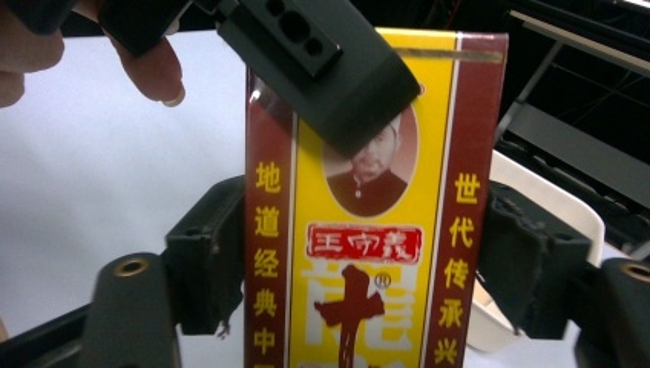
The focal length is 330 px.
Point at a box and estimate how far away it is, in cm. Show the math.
Pixel: (364, 221)
Edge pixels: (245, 197), (484, 201)
Size in the image = √((484 - 245)² + (201 - 197)²) = 239 px
Actual size ≈ 5.3 cm
Distance from the camera = focal length · actual size / size in the image = 330 · 5.3 / 239 = 7.3 cm
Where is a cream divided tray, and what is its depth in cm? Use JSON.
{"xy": [491, 333], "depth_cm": 23.4}
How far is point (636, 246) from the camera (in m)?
1.518
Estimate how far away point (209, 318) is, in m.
0.065
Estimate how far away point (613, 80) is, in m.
1.455
